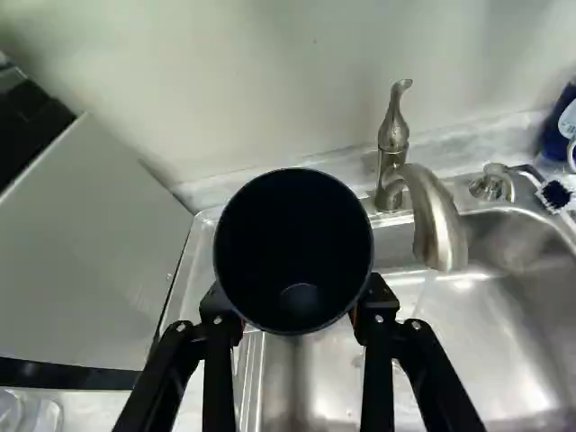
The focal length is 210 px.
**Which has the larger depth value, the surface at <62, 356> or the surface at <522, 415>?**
It's the surface at <522, 415>.

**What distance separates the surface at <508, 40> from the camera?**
Approximately 32.7cm.

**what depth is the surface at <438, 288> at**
About 54.1cm from the camera.

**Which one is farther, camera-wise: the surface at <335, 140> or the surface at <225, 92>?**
That's the surface at <335, 140>.

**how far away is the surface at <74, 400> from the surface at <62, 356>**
It's about 26.3cm.

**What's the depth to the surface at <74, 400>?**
That's 40.0cm.

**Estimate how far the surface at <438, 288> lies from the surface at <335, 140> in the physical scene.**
approx 44.3cm

